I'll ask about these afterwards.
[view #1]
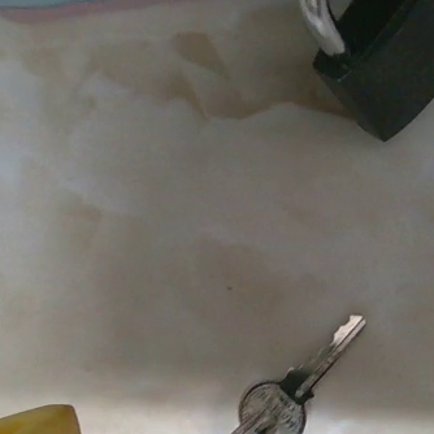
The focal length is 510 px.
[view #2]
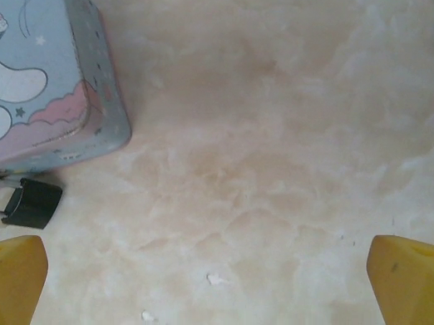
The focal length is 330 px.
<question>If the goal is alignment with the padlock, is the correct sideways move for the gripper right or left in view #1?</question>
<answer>Right</answer>
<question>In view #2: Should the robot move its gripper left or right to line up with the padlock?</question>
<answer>Left</answer>
